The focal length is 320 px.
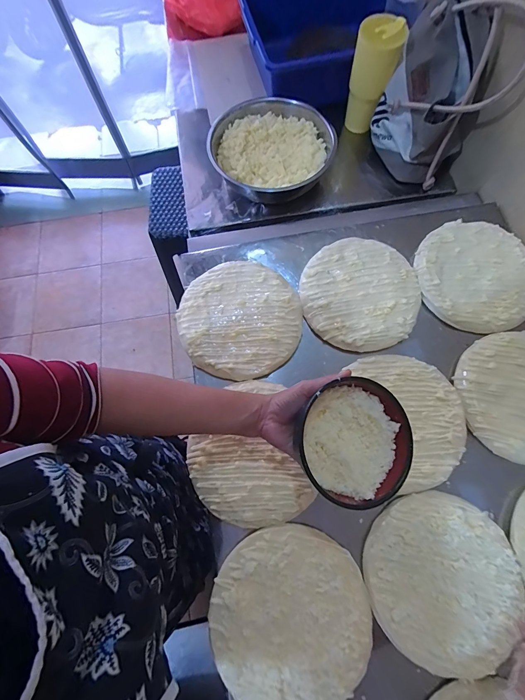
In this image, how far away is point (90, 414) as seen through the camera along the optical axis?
1.128 feet

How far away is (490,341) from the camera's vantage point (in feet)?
1.68

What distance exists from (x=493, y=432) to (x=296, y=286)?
1.237ft

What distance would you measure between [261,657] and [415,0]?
1.15m

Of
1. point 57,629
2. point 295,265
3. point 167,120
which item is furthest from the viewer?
point 167,120

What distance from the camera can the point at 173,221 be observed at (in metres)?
1.01

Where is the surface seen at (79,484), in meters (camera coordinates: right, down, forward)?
(-0.134, 0.099, 0.237)

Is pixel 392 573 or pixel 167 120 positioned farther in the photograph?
pixel 167 120

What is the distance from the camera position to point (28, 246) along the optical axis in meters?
1.60

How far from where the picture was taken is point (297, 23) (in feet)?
2.66

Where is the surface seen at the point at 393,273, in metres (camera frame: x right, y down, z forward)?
(0.223, -0.130, 0.547)

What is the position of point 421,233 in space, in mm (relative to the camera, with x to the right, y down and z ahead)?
(290, -213, 587)

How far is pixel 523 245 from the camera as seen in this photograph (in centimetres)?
55.7

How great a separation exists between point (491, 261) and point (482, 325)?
11.7cm

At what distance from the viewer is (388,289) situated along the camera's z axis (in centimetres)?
54.0

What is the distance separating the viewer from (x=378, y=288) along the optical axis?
542 millimetres

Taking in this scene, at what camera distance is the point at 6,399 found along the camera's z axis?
9.53 inches

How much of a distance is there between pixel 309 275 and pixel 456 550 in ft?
1.47

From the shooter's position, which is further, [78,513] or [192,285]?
[192,285]

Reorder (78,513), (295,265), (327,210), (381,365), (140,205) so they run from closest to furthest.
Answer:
1. (78,513)
2. (381,365)
3. (295,265)
4. (327,210)
5. (140,205)

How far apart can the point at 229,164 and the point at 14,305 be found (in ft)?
4.79

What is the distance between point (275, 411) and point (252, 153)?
604mm
